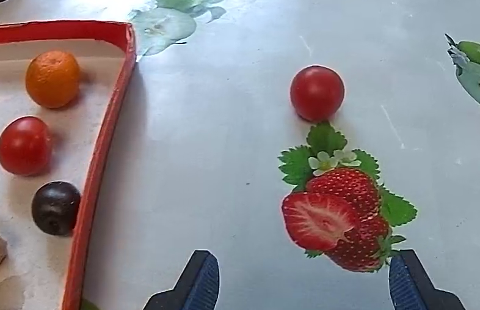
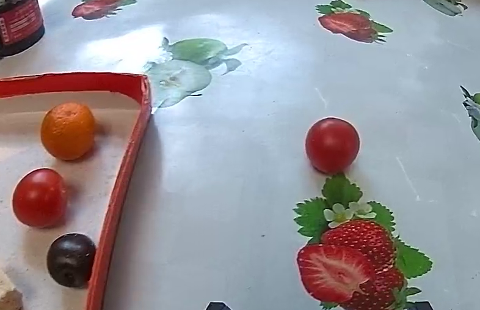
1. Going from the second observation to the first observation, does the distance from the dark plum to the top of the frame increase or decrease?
decrease
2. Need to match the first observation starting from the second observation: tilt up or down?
down
